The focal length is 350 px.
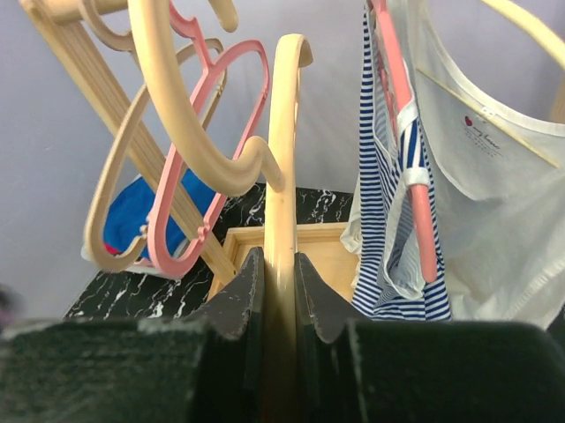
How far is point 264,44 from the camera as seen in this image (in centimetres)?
62.2

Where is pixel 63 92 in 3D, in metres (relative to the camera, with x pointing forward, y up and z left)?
(0.801, 0.289, 0.522)

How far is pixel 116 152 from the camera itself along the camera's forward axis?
13.44 inches

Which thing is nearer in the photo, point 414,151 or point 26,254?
point 414,151

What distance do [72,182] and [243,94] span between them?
489 millimetres

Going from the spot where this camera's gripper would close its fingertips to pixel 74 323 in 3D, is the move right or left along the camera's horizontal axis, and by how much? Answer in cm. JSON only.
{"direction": "left", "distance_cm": 2.0}

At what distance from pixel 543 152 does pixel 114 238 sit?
0.780m

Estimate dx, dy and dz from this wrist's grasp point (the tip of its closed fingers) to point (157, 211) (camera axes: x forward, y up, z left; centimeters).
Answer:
(14.7, 2.3, 10.8)

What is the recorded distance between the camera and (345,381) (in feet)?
0.136

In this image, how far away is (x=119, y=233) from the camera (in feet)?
2.549

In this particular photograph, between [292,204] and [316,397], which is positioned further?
[292,204]

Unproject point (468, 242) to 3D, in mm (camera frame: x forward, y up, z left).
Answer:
(449, -36, -239)

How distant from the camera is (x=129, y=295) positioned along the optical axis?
2.645 ft

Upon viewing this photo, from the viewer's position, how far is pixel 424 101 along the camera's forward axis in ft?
1.448

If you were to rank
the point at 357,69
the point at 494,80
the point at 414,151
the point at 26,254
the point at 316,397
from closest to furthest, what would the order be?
the point at 316,397
the point at 414,151
the point at 494,80
the point at 357,69
the point at 26,254

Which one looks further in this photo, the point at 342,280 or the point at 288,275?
the point at 342,280

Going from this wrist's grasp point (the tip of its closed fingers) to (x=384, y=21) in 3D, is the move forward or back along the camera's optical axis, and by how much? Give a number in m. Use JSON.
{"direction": "forward", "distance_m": 0.150}

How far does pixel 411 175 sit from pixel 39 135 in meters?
0.841

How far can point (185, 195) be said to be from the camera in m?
0.572

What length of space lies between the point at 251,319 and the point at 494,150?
15.07 inches

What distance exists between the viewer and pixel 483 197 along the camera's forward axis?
401 millimetres

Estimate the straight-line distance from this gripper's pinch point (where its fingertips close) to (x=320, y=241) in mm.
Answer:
621

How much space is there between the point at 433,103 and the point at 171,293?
649mm

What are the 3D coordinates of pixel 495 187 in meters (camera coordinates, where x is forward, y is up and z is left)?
(0.381, 0.031, -0.233)

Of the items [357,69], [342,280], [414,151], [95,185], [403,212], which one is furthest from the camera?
[95,185]

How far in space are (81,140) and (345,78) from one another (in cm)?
66.7

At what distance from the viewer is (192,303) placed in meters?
0.752
